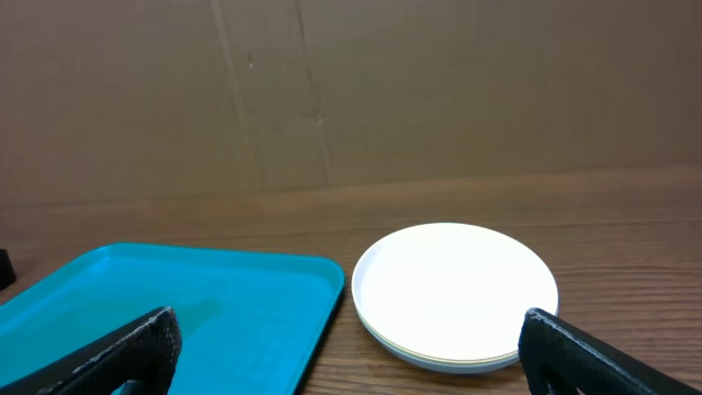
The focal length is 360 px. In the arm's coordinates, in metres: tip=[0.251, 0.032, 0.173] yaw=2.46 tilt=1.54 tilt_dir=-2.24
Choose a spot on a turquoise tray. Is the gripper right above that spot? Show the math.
Turquoise tray: at (252, 300)
Going straight down, the gripper lands: below the picture
Error right in the picture ≈ -0.135 m
Error up in the picture ≈ 0.230 m
Picture right, in the arm's axes = (cos(yaw), sin(yaw)) = (cos(2.46), sin(2.46)) = (-0.777, 0.630)
Picture up, in the arm's axes = (-sin(yaw), cos(yaw)) = (-0.630, -0.777)
Move = error right × picture right + error up × picture up = -0.135 × (-0.777, 0.630) + 0.230 × (-0.630, -0.777) = (-0.040, -0.264) m
New position = tip + move = (0.251, 0.032) + (-0.040, -0.264) = (0.211, -0.232) m
Length of the move = √((-0.040)² + (-0.264)²) = 0.267 m
Lined up (within 0.02 m)? 0.267 ≥ 0.02, so no
